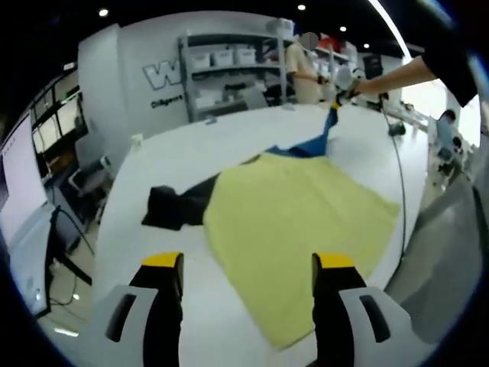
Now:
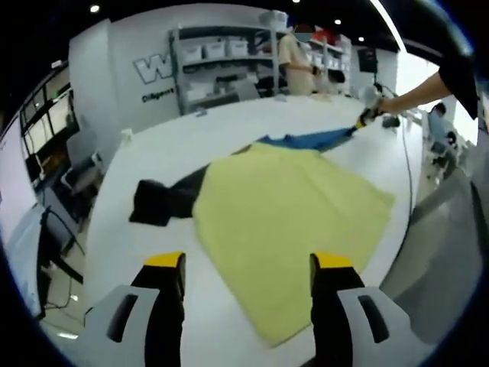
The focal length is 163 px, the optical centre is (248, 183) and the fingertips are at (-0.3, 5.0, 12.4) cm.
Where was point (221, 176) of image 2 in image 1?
[231, 184]
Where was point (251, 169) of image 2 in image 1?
[260, 178]
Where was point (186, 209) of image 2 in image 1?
[197, 216]
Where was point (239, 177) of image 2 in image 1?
[248, 186]
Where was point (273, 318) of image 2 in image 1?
[278, 321]
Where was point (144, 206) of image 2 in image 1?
[156, 211]
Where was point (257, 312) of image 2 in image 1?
[264, 316]
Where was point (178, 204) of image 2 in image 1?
[189, 211]
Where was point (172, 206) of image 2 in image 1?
[184, 214]
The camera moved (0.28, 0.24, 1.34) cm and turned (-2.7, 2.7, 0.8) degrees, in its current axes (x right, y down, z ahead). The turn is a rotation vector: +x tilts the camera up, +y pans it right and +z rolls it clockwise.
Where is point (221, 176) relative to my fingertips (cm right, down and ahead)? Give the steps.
Match in image 1: (231, 184)
Lens distortion: small
Corrected for the turn = (231, 184) rotated by (2.7, -2.7, -0.8) degrees = (223, 177)
Disparity in x = 223 - 221 = 2 px, too small to triangulate
Depth by eye ≈ 35.6 cm
Right of the camera ≈ -6.0 cm
Down from the camera ≈ -1.7 cm
From the fingertips = (right, down, depth) - fingertips = (-6.0, -1.7, 35.6) - (-0.3, 5.0, 12.4) = (-5.7, -6.7, 23.2) cm
If I closed now, would that point be between the fingertips? no
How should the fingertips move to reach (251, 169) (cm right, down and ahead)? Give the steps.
Match in image 1: (260, 178)
Lens distortion: small
Corrected for the turn = (260, 178) rotated by (2.7, -2.7, -0.8) degrees = (252, 170)
Disparity in x = 252 - 251 = 1 px, too small to triangulate
Depth by eye ≈ 37.4 cm
Right of the camera ≈ 0.8 cm
Down from the camera ≈ -3.4 cm
From the fingertips = (right, down, depth) - fingertips = (0.8, -3.4, 37.4) - (-0.3, 5.0, 12.4) = (1.1, -8.4, 25.0) cm
If I closed now, would that point be between the fingertips? no
